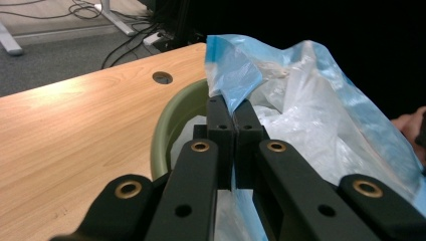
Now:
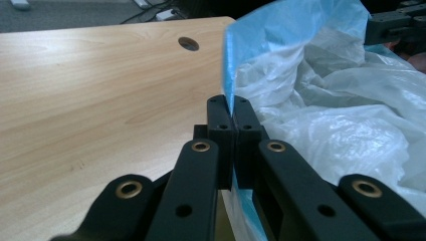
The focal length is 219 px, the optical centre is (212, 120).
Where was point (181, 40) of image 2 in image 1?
[155, 75]
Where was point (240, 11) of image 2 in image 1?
[221, 27]
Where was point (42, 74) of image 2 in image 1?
[27, 132]
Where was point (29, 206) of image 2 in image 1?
out of view
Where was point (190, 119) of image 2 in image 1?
hidden
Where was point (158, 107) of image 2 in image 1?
[134, 146]
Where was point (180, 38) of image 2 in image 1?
[154, 74]
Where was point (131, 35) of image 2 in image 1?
[107, 80]
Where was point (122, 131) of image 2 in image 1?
[101, 173]
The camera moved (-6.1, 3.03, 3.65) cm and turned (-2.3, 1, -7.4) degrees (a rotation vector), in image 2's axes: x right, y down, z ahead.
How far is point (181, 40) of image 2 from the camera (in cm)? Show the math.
Match in image 1: (155, 75)
Lens distortion: small
With the camera's turn undone = (155, 75) rotated by (2.3, -1, 7.4) degrees = (157, 58)
Disparity in x = 157 - 181 = -24 px
Pixels from centre = 157 - 212 = -55 px
Depth = (focal length * move right - pixels from centre * move ahead) / disparity = (219 * (-6.1) - (-55) * 3.65) / (-24) = (-1335.9 - (-200.75)) / (-24) = -1135.15 / (-24) = 47.3 cm
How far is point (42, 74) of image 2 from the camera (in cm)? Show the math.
Match in image 1: (27, 132)
Lens distortion: small
With the camera's turn undone = (27, 132) rotated by (2.3, -1, 7.4) degrees = (21, 99)
Disparity in y = 99 - 74 = 25 px
Pixels from centre = 99 - 120 = -21 px
Depth = (focal length * move down - pixels from centre * move ahead) / disparity = (219 * 3.03 - (-21) * 3.65) / 25 = (663.57 - (-76.65)) / 25 = 740.22 / 25 = 29.6 cm
